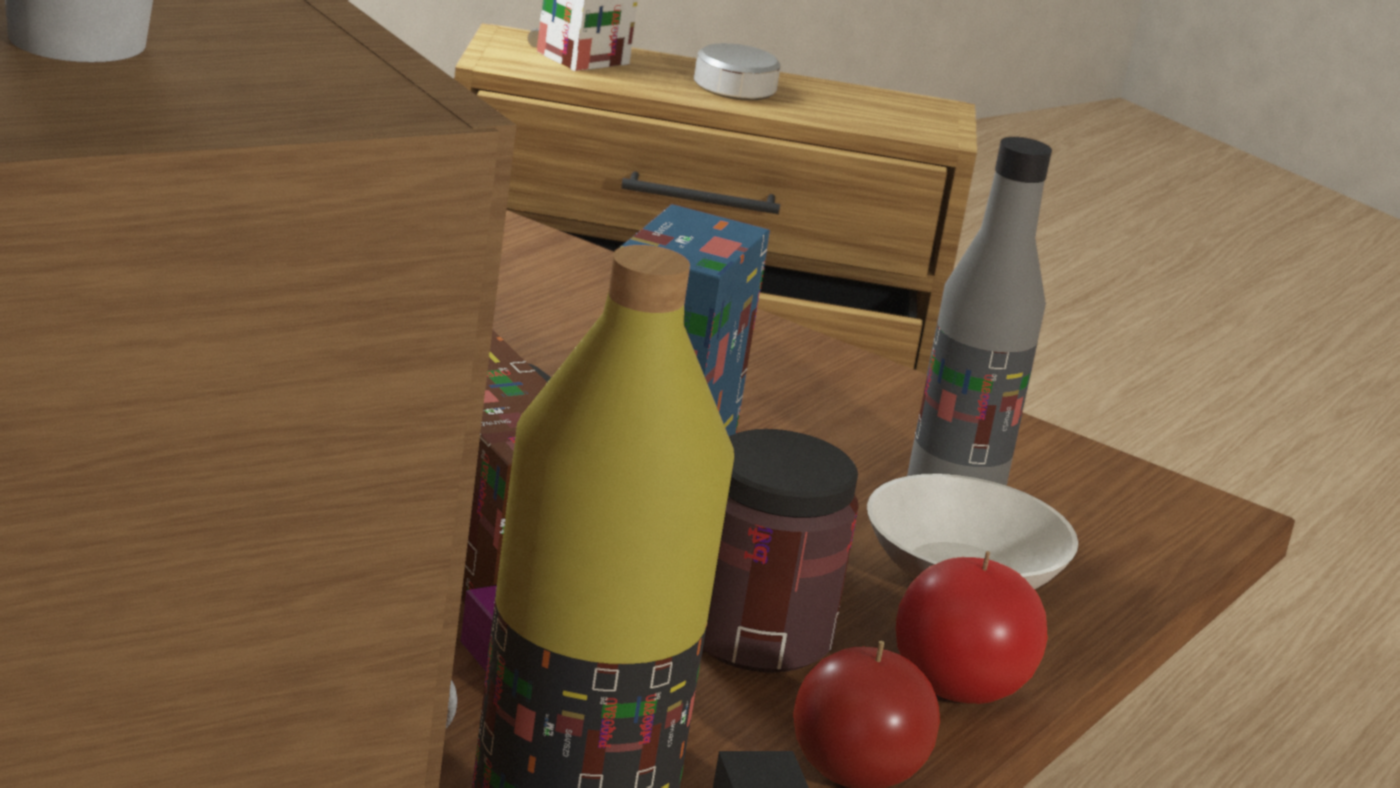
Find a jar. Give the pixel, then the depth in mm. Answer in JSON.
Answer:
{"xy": [781, 551], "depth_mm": 1273}

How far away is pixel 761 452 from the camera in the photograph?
1300 millimetres

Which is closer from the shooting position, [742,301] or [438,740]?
[438,740]

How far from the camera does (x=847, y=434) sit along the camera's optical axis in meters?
1.591

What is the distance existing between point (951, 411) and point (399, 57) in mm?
652

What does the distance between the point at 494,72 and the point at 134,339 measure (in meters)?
1.736

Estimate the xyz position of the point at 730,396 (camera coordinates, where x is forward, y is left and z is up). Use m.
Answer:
(1.476, -0.018, -0.001)

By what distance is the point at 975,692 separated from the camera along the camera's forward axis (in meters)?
1.282

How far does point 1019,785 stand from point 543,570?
1.313 ft

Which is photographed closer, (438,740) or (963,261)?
(438,740)

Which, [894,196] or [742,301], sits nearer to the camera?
[742,301]

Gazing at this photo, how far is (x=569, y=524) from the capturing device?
97.4 cm

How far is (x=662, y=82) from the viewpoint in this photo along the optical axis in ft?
8.357

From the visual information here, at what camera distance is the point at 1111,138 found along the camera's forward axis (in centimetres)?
492.2

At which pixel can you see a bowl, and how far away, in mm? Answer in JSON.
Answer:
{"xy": [969, 525], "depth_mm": 1473}

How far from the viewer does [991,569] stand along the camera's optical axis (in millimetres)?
1294

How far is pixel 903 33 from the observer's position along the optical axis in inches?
184.04

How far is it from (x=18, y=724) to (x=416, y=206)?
0.217 metres

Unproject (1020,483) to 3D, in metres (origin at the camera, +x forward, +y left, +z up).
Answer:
(1.562, -0.200, -0.056)
